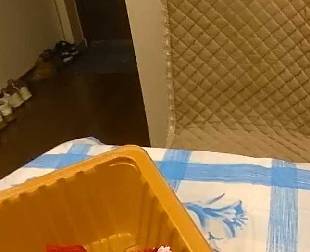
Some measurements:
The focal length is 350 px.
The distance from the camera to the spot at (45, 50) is 2.7 m.
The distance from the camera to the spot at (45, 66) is 2.6 m.
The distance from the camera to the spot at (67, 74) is 2.6 m.
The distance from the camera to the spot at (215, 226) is 0.3 m.
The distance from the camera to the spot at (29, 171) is 0.4 m.
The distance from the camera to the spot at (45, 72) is 2.6 m.
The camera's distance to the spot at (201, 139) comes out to 1.0 m.
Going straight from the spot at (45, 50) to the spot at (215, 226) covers 2.7 m.
